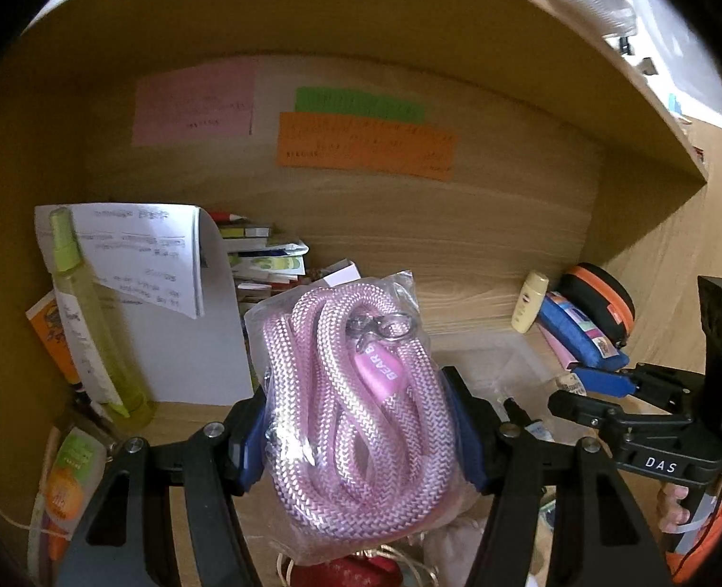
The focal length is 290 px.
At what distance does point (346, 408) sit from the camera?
0.10 meters

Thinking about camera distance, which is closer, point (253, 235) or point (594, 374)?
point (594, 374)

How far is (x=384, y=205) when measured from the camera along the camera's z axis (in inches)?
13.18

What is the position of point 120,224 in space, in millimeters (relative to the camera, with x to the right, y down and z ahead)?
(-151, -44, 134)

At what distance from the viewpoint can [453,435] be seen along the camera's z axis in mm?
88

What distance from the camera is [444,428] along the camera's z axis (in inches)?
3.53

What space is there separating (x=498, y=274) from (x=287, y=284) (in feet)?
1.09

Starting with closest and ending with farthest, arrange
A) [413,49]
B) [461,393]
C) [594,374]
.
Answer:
1. [461,393]
2. [594,374]
3. [413,49]

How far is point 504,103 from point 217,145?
352 mm

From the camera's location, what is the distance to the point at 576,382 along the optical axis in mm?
175

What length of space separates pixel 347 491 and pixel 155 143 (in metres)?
0.36

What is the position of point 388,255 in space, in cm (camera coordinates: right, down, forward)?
(3.5, -4.9, 36.7)

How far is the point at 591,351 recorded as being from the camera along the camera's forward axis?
1.006ft

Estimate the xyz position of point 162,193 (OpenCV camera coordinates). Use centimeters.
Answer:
(-22.7, -11.5, 26.4)

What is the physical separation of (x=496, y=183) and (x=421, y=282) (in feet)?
0.57

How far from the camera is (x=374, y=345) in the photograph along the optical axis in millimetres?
111

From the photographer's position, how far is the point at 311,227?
330 mm

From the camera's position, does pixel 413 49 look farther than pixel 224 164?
No

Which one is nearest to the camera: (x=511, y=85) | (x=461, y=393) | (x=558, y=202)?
(x=461, y=393)

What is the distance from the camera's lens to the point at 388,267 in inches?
14.83

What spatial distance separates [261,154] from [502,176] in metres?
0.30

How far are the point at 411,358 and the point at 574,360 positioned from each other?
38.5 cm
